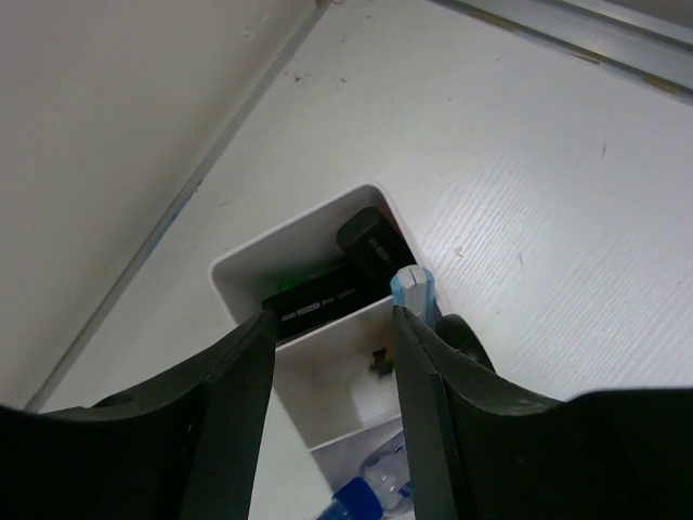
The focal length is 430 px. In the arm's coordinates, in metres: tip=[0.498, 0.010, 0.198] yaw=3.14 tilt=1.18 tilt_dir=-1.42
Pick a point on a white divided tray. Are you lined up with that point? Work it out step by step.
White divided tray: pixel (342, 408)
Where the gripper would land if lowered vertically: (427, 350)
Error right in the image ≈ -0.056 m
Error up in the image ≈ -0.038 m
Image right, in the arm's axes = (cos(yaw), sin(yaw)) = (cos(3.14), sin(3.14)) = (-1.000, 0.002)
Image up, in the arm's axes = (-sin(yaw), cos(yaw)) = (-0.002, -1.000)
Move = error right × image right + error up × image up = -0.056 × (-1.000, 0.002) + (-0.038) × (-0.002, -1.000) = (0.056, 0.038) m
New position = tip + move = (0.498, 0.010) + (0.056, 0.038) = (0.554, 0.048) m
Distance to move = √(0.056² + 0.038²) = 0.068 m
Lined up (within 0.02 m)? 0.068 ≥ 0.02, so no
